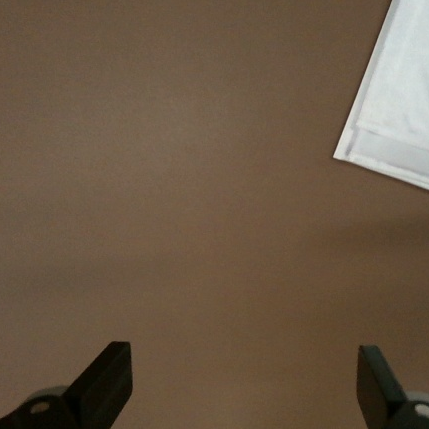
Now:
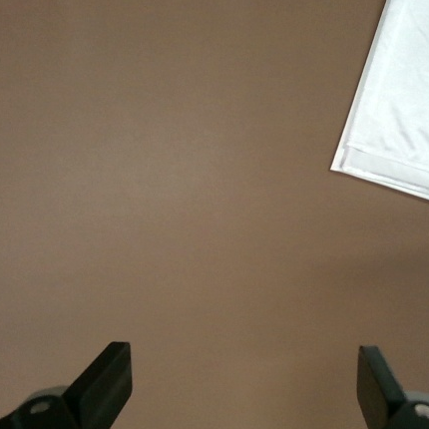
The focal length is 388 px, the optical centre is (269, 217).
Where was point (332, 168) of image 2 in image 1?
[336, 155]
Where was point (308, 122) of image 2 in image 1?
[306, 91]
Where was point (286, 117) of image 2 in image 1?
[277, 84]
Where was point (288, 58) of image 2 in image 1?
[281, 0]
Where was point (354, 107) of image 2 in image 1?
[370, 71]
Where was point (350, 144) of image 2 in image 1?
[361, 123]
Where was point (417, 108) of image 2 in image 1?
out of view
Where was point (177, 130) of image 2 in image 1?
[134, 100]
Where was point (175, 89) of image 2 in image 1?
[130, 44]
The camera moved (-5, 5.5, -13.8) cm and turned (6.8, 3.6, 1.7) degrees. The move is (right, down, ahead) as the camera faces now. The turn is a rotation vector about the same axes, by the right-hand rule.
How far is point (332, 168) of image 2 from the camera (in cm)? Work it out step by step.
Same point in image 1: (336, 155)
Lens distortion: small
Without the rotation = (336, 155) rotated by (-6.8, -3.6, -1.7) degrees = (309, 200)
Disparity in y = 200 - 168 = 32 px
Pixels from centre = 200 - 217 = -17 px
Depth = (focal length * move down - pixels from centre * move ahead) / disparity = (388 * 5.5 - (-17) * (-13.8)) / 32 = (2134 - 234.6) / 32 = 1899.4 / 32 = 59.4 cm
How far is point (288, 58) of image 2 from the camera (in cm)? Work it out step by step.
Same point in image 1: (281, 0)
Lens distortion: small
Without the rotation = (281, 0) rotated by (-6.8, -3.6, -1.7) degrees = (251, 57)
Disparity in x = 251 - 288 = -37 px
Pixels from centre = 251 - 269 = -18 px
Depth = (focal length * move right - pixels from centre * move ahead) / disparity = (388 * (-5) - (-18) * (-13.8)) / (-37) = (-1940 - 248.4) / (-37) = -2188.4 / (-37) = 59.1 cm
